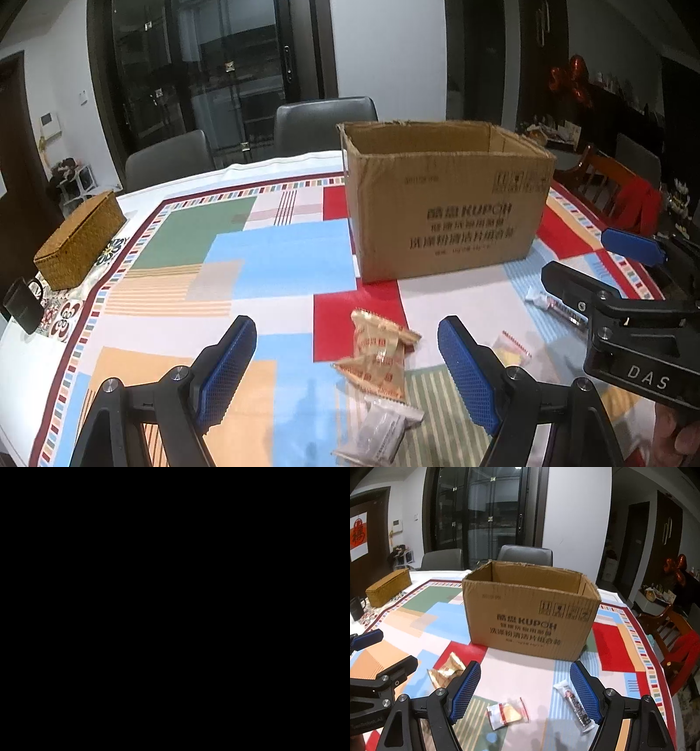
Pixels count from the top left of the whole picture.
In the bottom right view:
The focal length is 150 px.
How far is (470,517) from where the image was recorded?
1.354 meters

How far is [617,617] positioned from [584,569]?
99.7 cm

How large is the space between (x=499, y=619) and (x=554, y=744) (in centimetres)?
22.9

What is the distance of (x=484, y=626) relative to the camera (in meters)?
0.266

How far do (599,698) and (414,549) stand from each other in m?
2.408

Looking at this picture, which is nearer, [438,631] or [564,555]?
[438,631]

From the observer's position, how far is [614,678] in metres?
0.240

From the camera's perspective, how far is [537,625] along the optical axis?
24.1cm

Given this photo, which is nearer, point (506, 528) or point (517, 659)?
point (517, 659)

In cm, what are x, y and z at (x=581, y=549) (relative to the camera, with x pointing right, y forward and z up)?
(53.0, 122.0, 57.4)

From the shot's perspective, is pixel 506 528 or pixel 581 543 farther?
pixel 506 528

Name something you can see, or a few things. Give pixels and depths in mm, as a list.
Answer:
- long dark snack bar (576,705): 184 mm
- open cardboard box (530,615): 233 mm
- yellow biscuit (508,715): 174 mm

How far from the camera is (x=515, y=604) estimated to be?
22.7 cm

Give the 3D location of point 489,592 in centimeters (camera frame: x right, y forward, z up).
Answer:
(-5.6, 22.6, 2.6)

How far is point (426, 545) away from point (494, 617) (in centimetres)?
200.9

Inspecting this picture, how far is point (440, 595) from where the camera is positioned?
49.8cm

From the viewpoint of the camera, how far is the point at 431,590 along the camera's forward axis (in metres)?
0.548

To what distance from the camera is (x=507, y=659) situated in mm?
279
